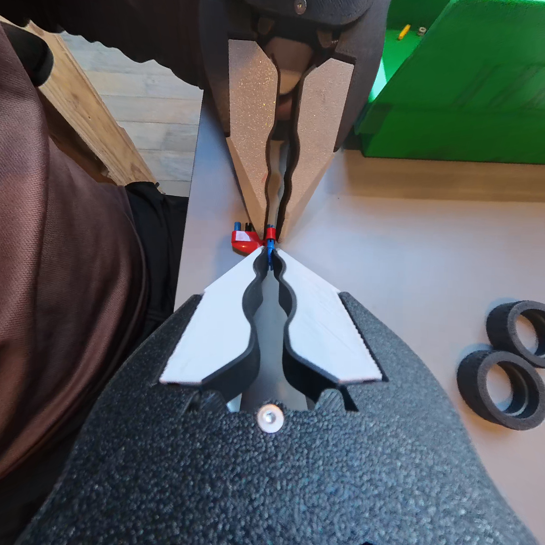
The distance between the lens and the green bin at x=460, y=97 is 143 mm.
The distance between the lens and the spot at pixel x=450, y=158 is 198 mm.
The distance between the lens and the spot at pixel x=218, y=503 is 40 mm.
